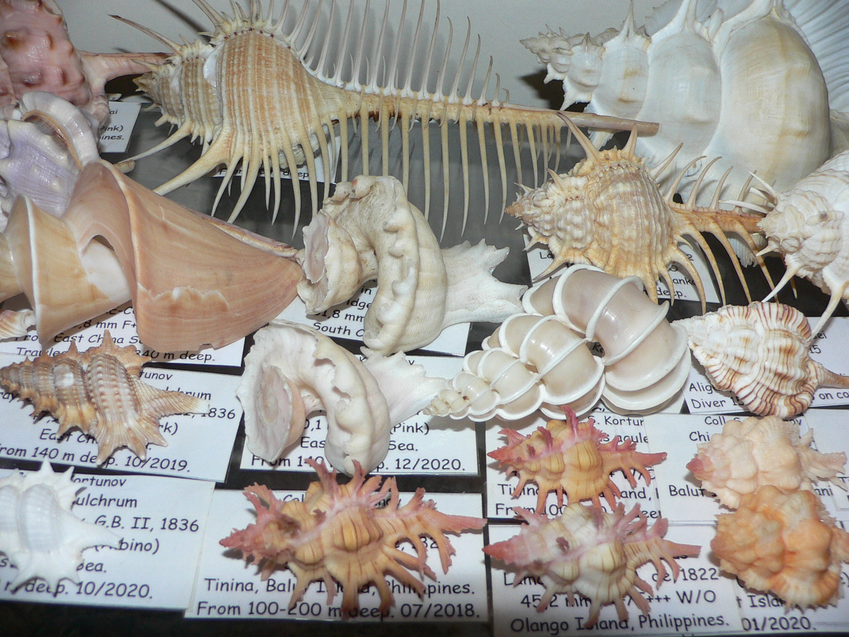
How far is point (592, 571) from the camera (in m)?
0.17
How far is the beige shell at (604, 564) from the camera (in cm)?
17.5
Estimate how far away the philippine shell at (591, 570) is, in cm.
17.5
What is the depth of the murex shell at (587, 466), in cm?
19.3
